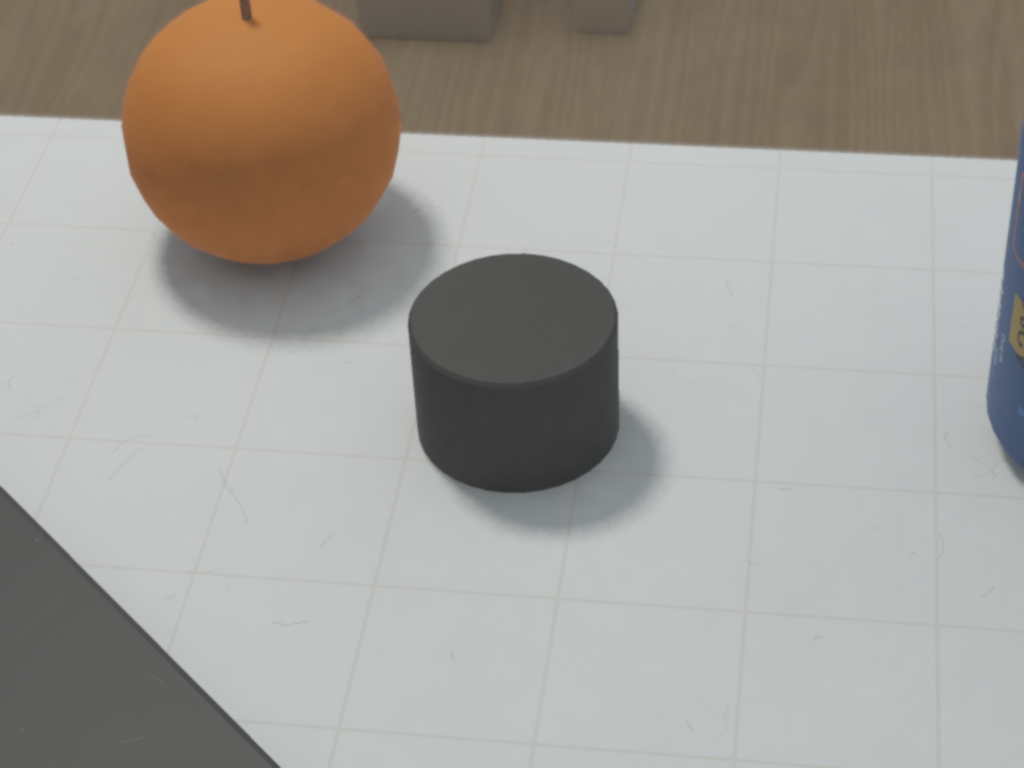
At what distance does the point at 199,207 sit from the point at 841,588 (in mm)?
172

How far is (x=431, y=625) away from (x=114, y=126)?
0.669 ft

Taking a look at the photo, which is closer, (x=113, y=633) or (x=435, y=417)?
(x=113, y=633)

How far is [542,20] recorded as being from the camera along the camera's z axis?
6.799 ft

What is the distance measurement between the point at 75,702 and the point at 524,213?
188 millimetres

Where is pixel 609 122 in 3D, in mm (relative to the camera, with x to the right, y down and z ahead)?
(86, -229, 1943)

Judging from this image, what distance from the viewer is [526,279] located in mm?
484

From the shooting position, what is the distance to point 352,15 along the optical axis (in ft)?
6.866

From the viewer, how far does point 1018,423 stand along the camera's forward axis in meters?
0.466

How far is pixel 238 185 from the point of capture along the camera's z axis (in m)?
0.505

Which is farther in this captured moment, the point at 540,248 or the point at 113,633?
the point at 540,248

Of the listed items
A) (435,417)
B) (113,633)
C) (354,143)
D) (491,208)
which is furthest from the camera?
(491,208)

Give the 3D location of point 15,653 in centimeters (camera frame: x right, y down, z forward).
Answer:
(-9.7, 5.3, 43.4)

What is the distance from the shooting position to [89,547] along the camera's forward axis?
0.473 m

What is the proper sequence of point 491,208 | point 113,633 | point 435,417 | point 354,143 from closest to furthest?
point 113,633 < point 435,417 < point 354,143 < point 491,208

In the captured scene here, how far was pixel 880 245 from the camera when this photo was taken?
0.539 meters

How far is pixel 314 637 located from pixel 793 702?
9.7cm

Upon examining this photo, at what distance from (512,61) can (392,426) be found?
1.555 metres

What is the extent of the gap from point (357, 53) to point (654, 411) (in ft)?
0.360

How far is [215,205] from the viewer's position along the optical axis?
509 millimetres

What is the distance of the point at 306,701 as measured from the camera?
0.438 metres

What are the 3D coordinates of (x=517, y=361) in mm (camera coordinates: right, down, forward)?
(1, -5, 464)
